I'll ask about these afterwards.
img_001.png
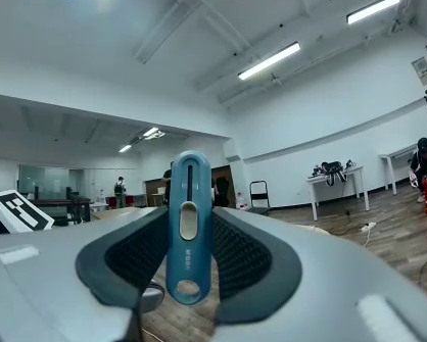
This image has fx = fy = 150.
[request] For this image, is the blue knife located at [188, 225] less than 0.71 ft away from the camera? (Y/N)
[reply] Y
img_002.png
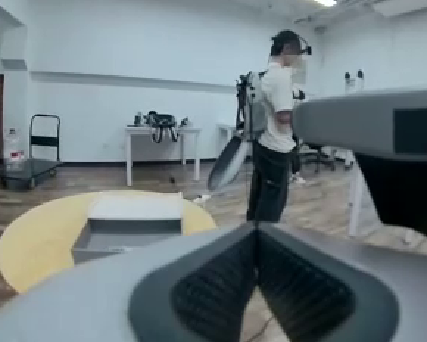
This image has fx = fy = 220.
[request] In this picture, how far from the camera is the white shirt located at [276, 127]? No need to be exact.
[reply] 4 ft
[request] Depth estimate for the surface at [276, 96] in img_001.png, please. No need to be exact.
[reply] 10 ft
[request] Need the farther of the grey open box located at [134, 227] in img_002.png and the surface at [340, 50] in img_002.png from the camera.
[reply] The surface at [340, 50] in img_002.png
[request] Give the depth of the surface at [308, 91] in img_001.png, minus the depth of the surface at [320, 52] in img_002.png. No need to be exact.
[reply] -4 ft
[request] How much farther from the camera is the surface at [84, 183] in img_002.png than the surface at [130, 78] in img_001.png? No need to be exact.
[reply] 3 ft
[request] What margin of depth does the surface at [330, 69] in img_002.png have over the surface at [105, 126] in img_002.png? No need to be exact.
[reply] 2 ft
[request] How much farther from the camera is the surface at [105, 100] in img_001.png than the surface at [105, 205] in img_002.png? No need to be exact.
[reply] 3 ft
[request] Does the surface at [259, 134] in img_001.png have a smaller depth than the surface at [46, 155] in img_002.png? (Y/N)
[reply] N
